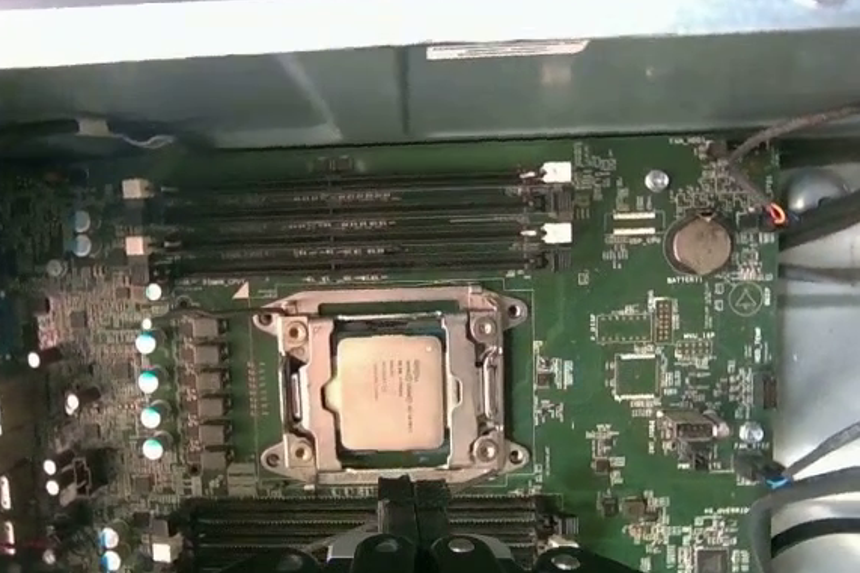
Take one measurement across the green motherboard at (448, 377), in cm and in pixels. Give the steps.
Actual size ≈ 28.4 cm
Opposite edges: (48, 389), (773, 368)
Size in pixels = √((773 − 48)² + (389 − 368)²) = 725 px
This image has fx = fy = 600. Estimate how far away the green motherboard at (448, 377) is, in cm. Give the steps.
Depth = focal length × actual size ÷ size in pixels = 600 × 28.4 ÷ 725 = 23.5 cm
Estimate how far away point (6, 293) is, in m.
0.237
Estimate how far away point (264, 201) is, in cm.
22.8
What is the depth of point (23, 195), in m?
0.234
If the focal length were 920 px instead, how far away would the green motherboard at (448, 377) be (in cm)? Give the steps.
Depth = focal length × actual size ÷ size in pixels = 920 × 28.4 ÷ 725 = 36.0 cm
